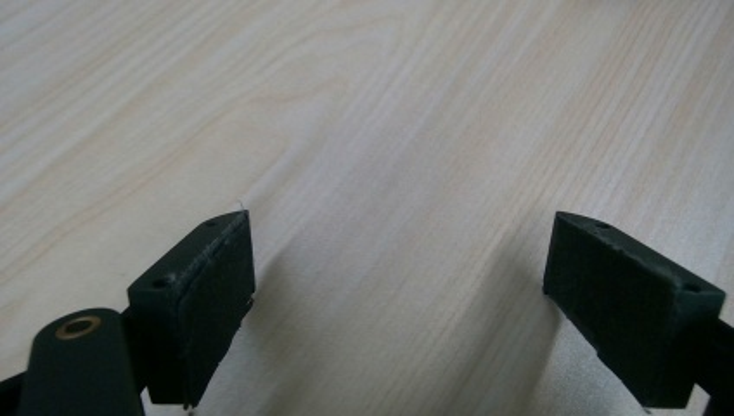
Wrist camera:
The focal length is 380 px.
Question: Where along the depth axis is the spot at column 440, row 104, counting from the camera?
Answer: 12.8cm

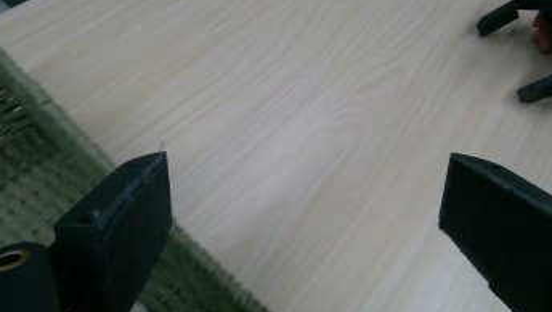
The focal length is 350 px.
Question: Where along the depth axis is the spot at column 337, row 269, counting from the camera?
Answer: 25.3cm

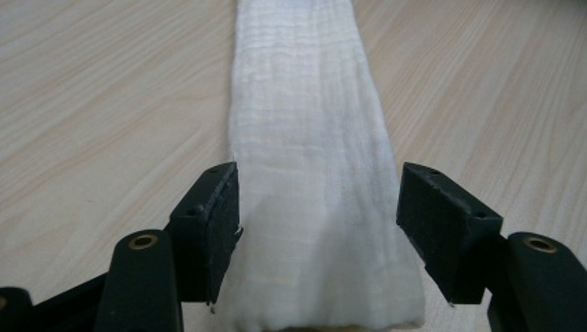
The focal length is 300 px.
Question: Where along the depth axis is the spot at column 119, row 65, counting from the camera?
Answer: 17.8cm

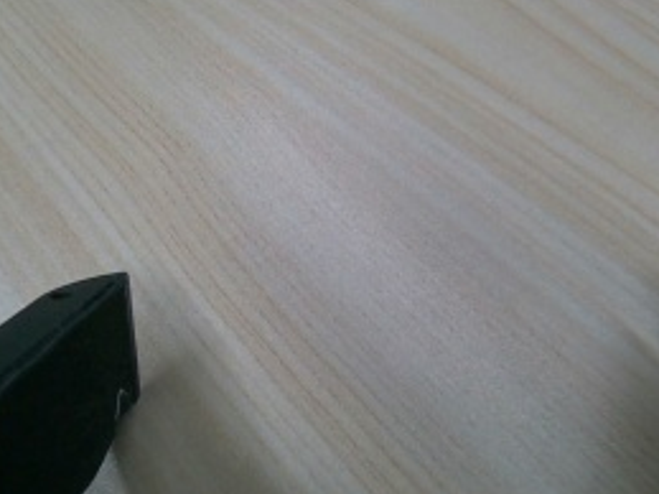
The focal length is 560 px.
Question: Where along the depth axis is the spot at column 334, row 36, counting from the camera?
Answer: 13.6cm

